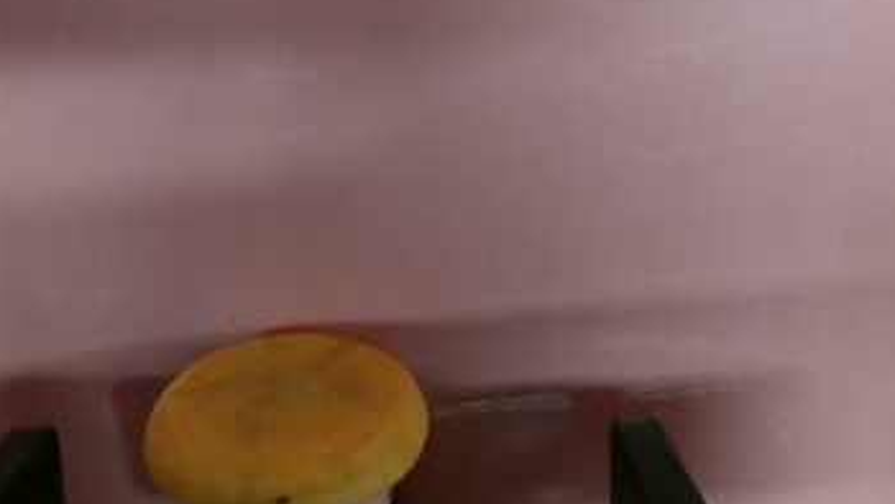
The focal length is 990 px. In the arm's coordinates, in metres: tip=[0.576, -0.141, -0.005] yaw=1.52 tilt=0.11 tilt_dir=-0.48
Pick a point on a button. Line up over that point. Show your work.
Button: at (285, 425)
Spot straight below the gripper: (340, 469)
Error right in the image ≈ -0.006 m
Error up in the image ≈ 0.019 m
Image right, in the arm's axes = (cos(yaw), sin(yaw)) = (cos(1.52), sin(1.52)) = (0.051, 0.999)
Image up, in the arm's axes = (-sin(yaw), cos(yaw)) = (-0.999, 0.051)
Move = error right · image right + error up · image up = -0.006 · (0.051, 0.999) + 0.019 · (-0.999, 0.051) = (-0.019, -0.005) m
Goal = tip + move = (0.576, -0.141) + (-0.019, -0.005) = (0.557, -0.146) m
Distance to move = √((-0.019)² + (-0.005)²) = 0.01965 m
Already lined up (within 0.02 m)? 0.01965 < 0.02, so yes
